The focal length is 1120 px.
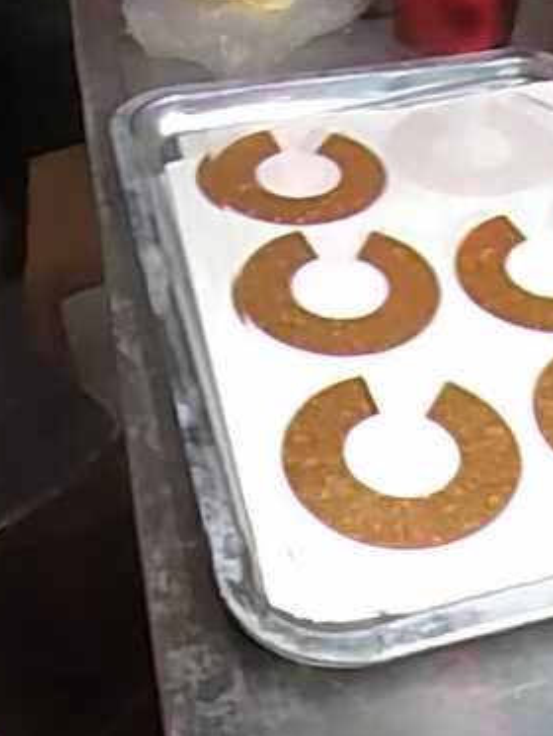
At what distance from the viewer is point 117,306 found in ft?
1.564

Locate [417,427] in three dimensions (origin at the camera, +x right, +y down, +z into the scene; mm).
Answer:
(53, 22, 419)

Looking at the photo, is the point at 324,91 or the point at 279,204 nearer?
the point at 279,204

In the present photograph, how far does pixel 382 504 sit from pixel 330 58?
338 mm

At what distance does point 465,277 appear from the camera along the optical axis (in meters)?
0.491

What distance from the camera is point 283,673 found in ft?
1.150

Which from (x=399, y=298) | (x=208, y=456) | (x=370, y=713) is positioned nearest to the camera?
(x=370, y=713)

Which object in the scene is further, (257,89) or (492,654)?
(257,89)

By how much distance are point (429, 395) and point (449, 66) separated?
0.253 meters

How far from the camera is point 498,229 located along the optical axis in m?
0.512

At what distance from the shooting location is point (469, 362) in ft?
1.460

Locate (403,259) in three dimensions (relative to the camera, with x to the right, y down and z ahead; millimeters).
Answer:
(57, -49, 497)

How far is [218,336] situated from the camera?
1.502ft

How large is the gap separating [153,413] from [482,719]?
6.49 inches

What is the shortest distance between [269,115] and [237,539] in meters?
0.279

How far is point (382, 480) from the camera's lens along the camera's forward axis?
1.315ft

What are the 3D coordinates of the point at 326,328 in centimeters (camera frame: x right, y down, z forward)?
(2.1, -1.7, 46.4)

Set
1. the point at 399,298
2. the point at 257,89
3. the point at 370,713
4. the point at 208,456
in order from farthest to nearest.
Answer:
the point at 257,89, the point at 399,298, the point at 208,456, the point at 370,713

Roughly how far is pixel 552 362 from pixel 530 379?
16 millimetres

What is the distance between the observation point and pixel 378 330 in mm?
462

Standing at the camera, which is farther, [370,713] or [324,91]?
[324,91]

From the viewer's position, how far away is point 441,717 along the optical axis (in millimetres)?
343

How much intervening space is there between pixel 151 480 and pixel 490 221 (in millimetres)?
209
